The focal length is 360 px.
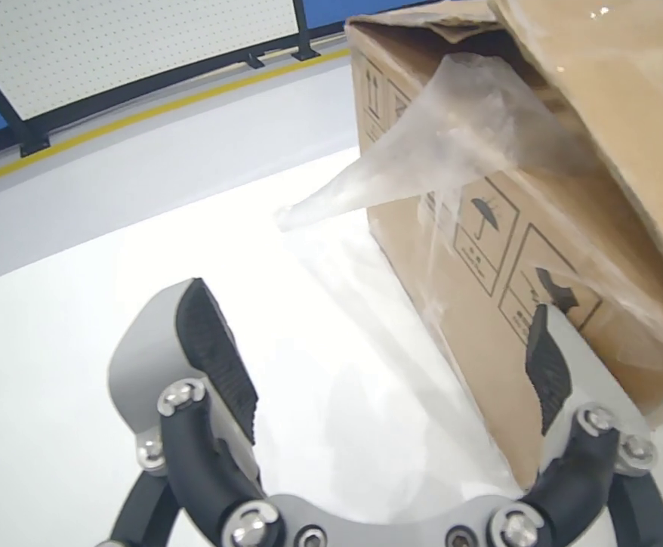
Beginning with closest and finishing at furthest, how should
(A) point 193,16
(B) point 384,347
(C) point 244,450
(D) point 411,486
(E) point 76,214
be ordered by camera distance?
(C) point 244,450, (D) point 411,486, (B) point 384,347, (E) point 76,214, (A) point 193,16

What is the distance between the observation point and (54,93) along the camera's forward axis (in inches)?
72.13

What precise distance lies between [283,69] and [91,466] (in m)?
2.34

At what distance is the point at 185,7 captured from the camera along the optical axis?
1876 mm

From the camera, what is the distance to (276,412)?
9.49 inches

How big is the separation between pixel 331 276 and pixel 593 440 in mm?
246

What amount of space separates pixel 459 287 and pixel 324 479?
0.14m

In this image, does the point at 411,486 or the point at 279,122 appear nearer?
the point at 411,486

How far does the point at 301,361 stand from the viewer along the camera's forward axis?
0.859ft

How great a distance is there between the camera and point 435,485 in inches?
7.69

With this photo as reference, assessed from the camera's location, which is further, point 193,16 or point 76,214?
point 193,16

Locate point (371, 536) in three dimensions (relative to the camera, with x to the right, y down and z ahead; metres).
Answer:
(0.006, 0.044, 0.057)

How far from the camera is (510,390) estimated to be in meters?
0.16

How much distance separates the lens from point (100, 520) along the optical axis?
21.6cm

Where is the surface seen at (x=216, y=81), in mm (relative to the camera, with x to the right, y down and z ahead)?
(-646, -1078, 2152)

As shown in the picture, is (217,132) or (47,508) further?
(217,132)

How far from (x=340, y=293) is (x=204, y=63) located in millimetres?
2239

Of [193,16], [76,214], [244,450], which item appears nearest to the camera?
[244,450]

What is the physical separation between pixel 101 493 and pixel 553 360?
0.876ft

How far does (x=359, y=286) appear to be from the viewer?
0.29 m

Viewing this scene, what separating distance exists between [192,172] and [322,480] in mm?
1616

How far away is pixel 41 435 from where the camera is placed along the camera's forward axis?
0.26 metres

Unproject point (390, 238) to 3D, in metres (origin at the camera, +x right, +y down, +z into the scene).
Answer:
(0.045, -0.027, 0.275)
